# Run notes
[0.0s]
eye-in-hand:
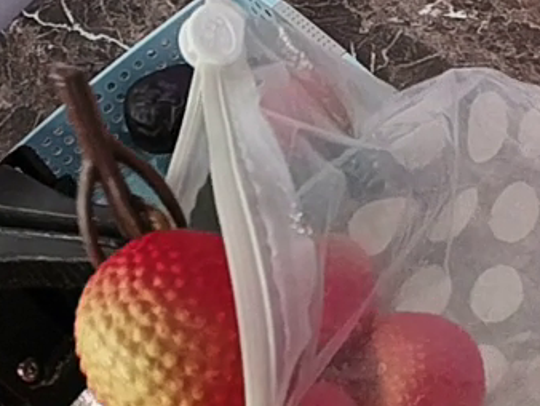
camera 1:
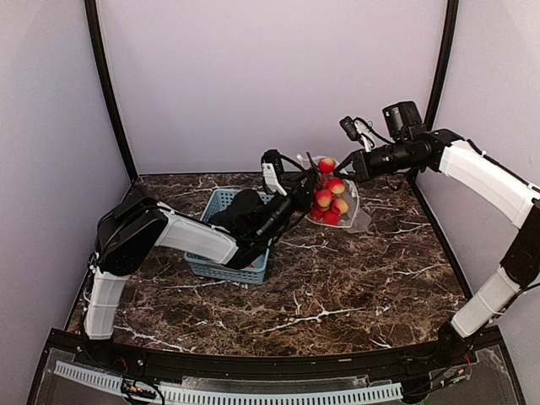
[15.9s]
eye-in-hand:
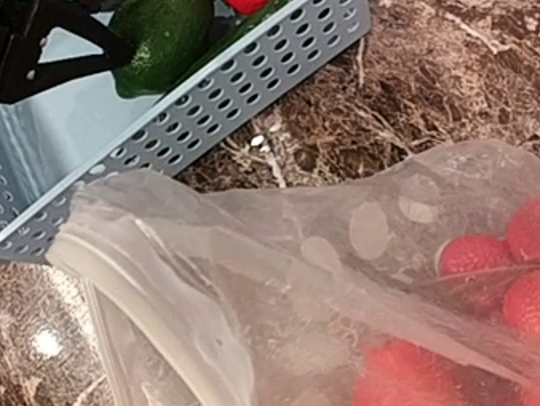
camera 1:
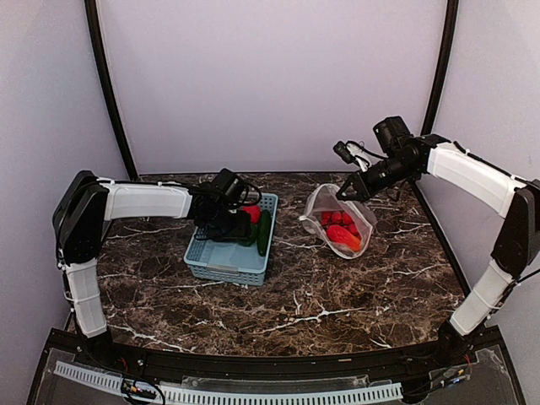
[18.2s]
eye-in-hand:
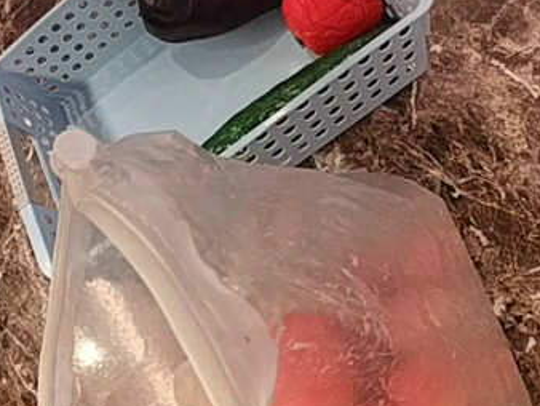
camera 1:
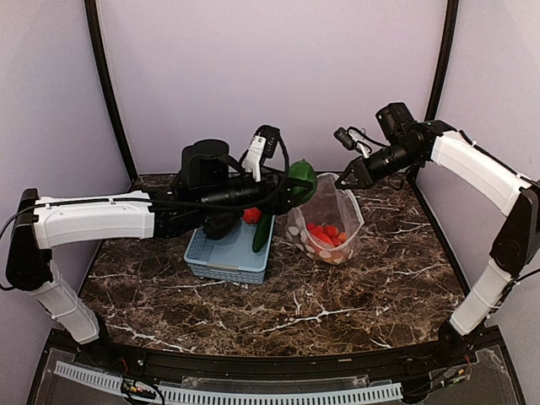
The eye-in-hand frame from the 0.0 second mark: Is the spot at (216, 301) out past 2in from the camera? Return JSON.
{"answer": true}
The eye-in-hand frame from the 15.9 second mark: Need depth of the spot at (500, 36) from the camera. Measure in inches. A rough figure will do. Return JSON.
{"answer_in": 12}
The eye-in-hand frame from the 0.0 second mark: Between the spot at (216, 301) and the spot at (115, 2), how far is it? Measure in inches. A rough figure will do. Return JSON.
{"answer_in": 24}
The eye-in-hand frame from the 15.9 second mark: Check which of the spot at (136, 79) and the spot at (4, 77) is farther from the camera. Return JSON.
{"answer": "spot at (136, 79)"}
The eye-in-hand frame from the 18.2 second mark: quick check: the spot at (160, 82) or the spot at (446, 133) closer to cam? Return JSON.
{"answer": "spot at (446, 133)"}
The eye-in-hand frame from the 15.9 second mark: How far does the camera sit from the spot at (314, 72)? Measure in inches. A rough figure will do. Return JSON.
{"answer_in": 13}
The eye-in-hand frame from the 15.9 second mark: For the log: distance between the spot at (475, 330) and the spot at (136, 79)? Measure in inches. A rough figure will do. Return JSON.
{"answer_in": 9}
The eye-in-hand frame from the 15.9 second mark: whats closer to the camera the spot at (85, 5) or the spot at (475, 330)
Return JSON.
{"answer": "spot at (475, 330)"}
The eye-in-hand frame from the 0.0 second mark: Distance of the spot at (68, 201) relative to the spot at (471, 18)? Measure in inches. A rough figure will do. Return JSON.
{"answer_in": 16}
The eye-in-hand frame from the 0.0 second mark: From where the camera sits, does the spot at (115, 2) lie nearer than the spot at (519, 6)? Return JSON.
{"answer": false}
